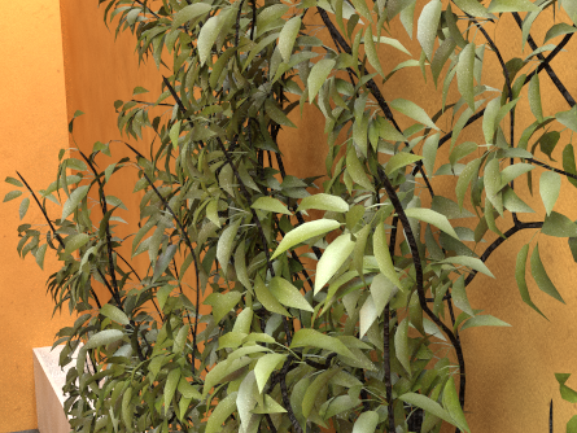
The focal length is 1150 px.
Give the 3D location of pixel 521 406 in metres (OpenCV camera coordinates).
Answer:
(0.33, 0.27, 1.75)

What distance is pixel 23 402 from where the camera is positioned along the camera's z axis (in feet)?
18.5

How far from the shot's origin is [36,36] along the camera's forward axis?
5417mm

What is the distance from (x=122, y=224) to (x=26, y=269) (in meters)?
1.29

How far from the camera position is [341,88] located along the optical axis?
5.47ft

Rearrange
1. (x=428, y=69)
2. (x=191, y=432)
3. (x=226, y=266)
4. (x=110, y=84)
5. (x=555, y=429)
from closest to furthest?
(x=226, y=266) → (x=555, y=429) → (x=428, y=69) → (x=191, y=432) → (x=110, y=84)

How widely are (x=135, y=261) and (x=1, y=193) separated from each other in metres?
1.46

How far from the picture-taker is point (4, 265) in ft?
18.1

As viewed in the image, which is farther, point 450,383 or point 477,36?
point 477,36

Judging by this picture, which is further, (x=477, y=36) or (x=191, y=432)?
(x=191, y=432)

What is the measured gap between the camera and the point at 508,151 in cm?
129

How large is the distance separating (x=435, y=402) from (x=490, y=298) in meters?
0.42

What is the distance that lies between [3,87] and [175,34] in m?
3.37

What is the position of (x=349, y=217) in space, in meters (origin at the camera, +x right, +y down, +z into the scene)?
(0.06, 0.00, 1.18)

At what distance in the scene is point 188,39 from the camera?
2052 mm

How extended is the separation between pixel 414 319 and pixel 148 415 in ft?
1.49

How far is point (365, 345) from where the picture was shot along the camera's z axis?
52.0 inches

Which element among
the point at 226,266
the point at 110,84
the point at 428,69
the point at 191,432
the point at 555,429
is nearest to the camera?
the point at 226,266

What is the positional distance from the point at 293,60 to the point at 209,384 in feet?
1.61

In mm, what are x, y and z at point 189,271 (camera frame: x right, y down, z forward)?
(-300, 167, 3512)

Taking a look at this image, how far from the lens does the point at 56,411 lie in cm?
492

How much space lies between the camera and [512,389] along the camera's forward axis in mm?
1765

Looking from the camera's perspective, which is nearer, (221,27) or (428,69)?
(221,27)
